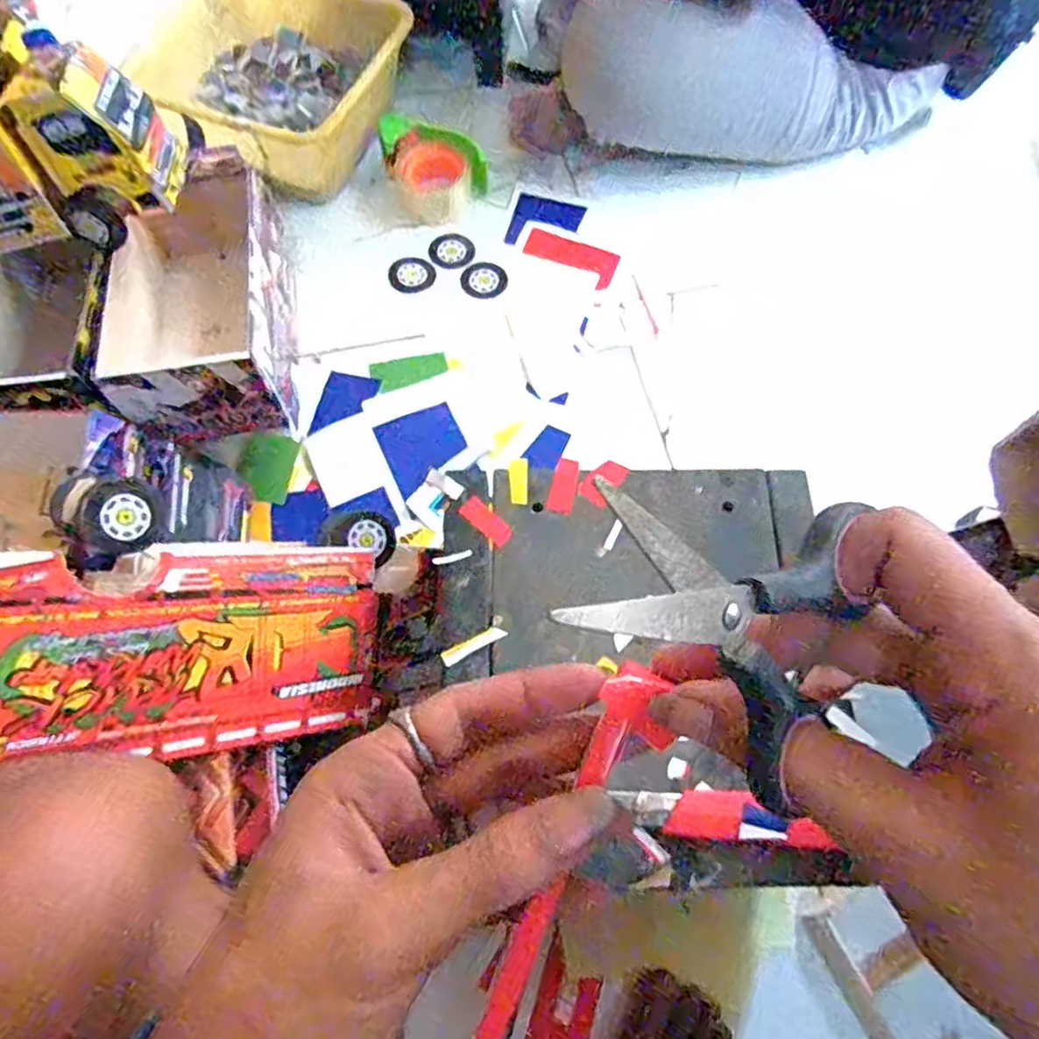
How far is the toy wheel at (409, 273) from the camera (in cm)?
83.3
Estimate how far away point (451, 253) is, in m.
0.850
